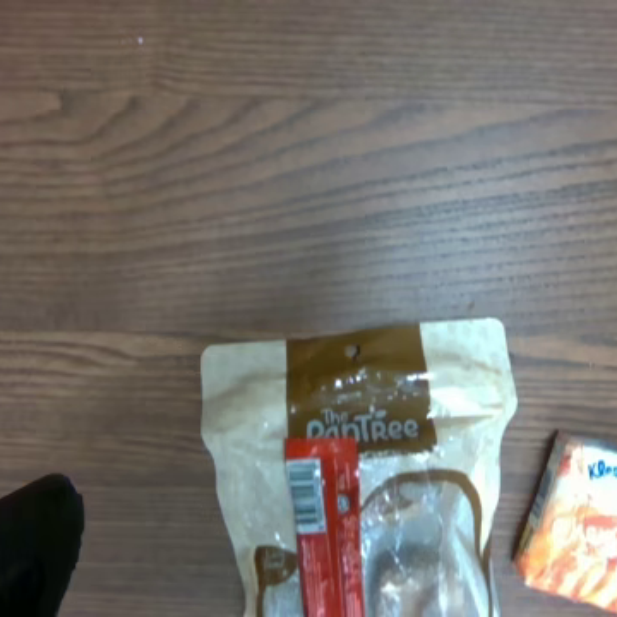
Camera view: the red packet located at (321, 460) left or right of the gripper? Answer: left
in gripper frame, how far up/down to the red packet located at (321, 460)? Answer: 101 mm down
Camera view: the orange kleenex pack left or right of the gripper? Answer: right
